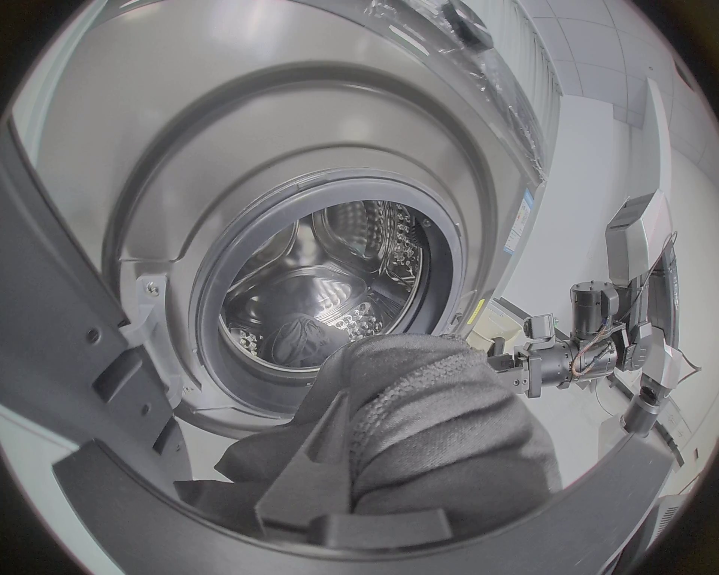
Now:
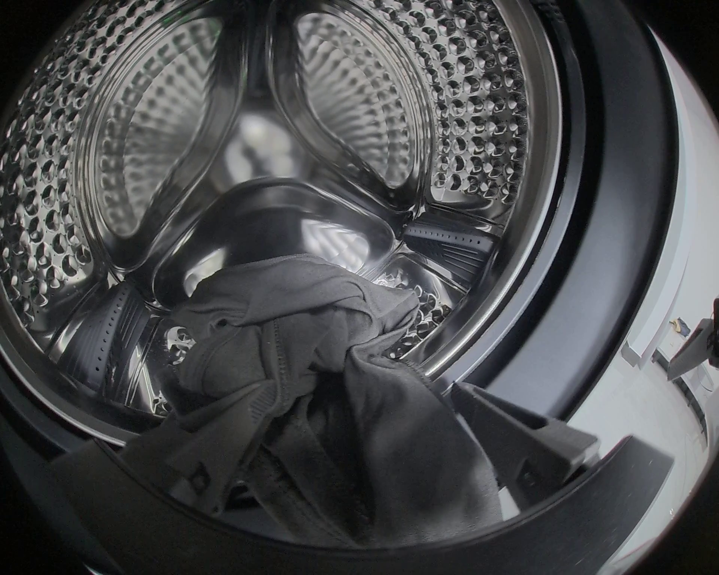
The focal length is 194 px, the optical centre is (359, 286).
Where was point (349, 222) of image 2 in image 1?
[342, 279]
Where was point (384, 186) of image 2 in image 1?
[363, 260]
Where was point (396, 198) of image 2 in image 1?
[370, 265]
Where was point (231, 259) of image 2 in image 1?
[276, 295]
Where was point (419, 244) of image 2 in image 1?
[376, 293]
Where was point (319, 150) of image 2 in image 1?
[329, 249]
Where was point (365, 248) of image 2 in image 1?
[349, 291]
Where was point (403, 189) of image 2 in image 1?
[373, 260]
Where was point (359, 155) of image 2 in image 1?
[349, 247]
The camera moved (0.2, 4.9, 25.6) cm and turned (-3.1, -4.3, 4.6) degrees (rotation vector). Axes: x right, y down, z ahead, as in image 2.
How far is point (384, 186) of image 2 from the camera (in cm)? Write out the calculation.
Match in image 1: (363, 260)
Lens distortion: too large to triangulate
Estimated depth ≈ 27.5 cm
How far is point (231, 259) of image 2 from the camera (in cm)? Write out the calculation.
Match in image 1: (276, 295)
Lens distortion: too large to triangulate
Estimated depth ≈ 24.2 cm
